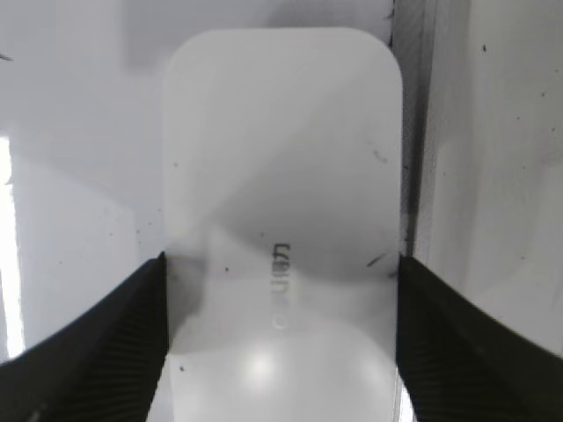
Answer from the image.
the white rounded-rectangular plastic eraser at [281, 175] in-plane end effector correction: 0cm right, 3cm up
the white rounded-rectangular plastic eraser at [281, 175] depth: 11cm
